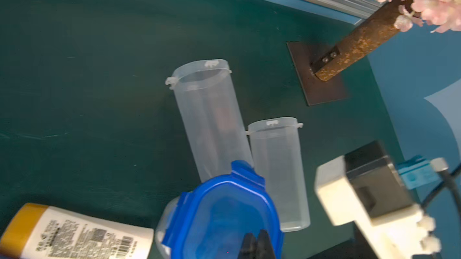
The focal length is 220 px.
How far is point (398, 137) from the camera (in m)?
0.59
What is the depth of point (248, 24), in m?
0.43
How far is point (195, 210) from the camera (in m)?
0.15
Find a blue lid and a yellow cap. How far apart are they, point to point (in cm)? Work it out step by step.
Blue lid: pixel (228, 209), depth: about 16.6 cm
Yellow cap: pixel (15, 236), depth: about 18.6 cm
Difference in the image plane: about 18.7 cm
Depth difference = 18.6 - 16.6 = 2.0 cm
Straight-line distance = sqrt(difference in the image plane^2 + depth difference^2) = sqrt(18.7^2 + 2.0^2) = 18.8 cm
